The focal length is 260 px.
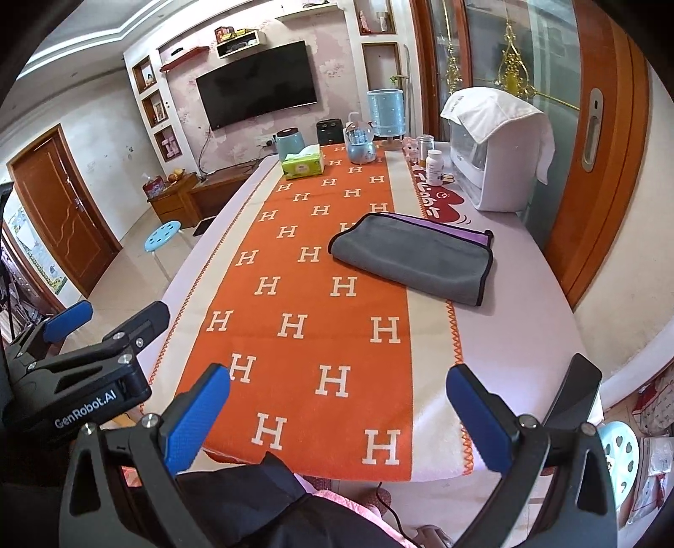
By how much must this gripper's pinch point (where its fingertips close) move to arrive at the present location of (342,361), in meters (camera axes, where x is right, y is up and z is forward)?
(0.005, -0.066, 0.228)

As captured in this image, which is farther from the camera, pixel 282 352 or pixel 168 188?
pixel 168 188

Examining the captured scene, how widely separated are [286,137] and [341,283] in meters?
0.72

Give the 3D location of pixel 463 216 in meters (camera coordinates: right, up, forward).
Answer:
(0.301, 0.177, 0.551)

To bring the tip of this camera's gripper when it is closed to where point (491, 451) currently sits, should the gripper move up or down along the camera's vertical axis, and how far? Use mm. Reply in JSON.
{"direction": "down", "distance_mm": 21}

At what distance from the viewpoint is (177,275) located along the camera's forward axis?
56.8cm

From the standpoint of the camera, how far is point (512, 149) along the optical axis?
15.56 inches

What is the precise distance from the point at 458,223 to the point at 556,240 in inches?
9.52

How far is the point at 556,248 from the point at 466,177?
309mm

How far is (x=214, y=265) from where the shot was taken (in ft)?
1.84

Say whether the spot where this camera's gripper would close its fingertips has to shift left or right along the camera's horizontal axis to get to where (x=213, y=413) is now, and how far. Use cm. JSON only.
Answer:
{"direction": "left", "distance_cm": 5.6}

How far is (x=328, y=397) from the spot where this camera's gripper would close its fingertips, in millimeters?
222

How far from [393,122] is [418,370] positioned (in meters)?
0.88

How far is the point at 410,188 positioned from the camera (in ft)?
2.18

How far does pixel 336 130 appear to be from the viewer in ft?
6.09

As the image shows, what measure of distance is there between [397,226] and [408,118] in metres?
1.78

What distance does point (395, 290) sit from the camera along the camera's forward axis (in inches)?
16.95

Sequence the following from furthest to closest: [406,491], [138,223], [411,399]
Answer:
[138,223] → [406,491] → [411,399]

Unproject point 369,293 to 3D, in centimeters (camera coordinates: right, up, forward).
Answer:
(5.3, -0.6, 43.4)

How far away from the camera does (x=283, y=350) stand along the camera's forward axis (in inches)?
15.08

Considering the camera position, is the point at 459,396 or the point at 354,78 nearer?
the point at 459,396

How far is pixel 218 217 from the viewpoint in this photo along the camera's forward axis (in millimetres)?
735

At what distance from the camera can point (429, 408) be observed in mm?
289

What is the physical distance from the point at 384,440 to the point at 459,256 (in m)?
0.35

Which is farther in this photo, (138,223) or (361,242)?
(138,223)

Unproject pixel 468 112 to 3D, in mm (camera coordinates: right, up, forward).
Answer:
(280, 379, 402)

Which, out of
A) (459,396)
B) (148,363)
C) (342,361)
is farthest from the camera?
(148,363)
